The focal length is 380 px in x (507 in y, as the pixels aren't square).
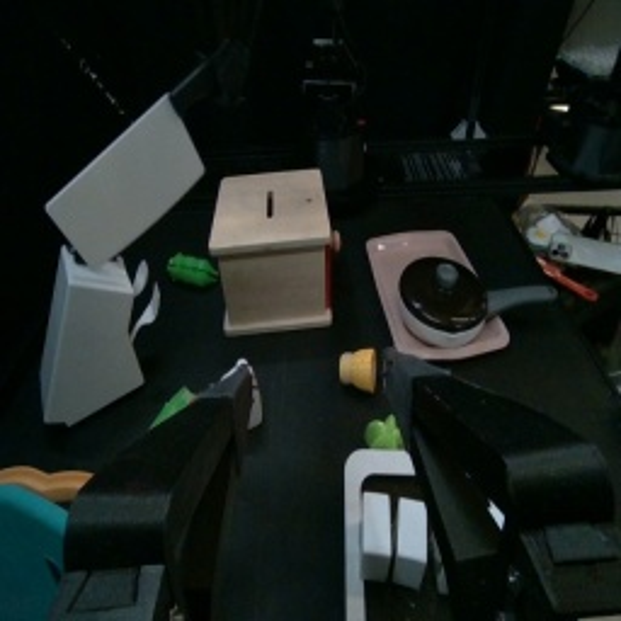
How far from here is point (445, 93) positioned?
72.6 centimetres

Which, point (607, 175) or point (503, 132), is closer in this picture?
point (607, 175)

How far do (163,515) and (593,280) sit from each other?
0.75 meters

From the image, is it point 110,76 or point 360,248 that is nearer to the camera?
point 360,248

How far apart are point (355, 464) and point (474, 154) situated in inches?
22.47

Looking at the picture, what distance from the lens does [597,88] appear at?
596 mm

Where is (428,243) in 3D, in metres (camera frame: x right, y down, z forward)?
(0.167, -0.075, 0.545)

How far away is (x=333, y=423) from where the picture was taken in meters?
0.38

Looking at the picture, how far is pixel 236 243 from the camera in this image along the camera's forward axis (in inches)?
16.28

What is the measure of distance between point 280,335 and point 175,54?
0.51m

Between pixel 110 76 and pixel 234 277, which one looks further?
pixel 110 76

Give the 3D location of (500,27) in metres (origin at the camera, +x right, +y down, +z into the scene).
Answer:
(0.343, -0.388, 0.681)

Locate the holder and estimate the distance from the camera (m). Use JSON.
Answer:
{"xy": [90, 340], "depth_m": 0.365}

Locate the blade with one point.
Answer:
(134, 175)

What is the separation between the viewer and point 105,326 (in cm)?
36.8

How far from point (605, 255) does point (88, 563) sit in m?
0.80

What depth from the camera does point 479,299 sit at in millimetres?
414

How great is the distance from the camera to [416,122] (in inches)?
29.65

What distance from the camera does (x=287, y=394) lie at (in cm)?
40.7
